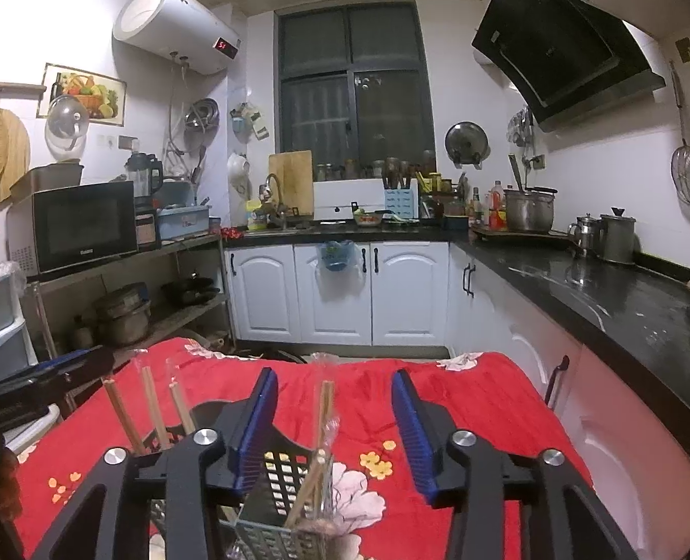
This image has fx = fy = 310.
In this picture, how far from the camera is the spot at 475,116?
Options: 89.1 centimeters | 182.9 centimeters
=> 182.9 centimeters
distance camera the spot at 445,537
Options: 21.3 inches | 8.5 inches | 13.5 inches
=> 8.5 inches
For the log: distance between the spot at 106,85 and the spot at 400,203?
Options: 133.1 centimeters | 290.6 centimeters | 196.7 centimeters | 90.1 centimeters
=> 196.7 centimeters
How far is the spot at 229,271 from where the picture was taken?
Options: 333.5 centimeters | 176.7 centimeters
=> 176.7 centimeters
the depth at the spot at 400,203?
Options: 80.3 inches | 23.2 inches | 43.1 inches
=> 80.3 inches
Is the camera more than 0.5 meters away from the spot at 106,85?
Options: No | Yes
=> Yes
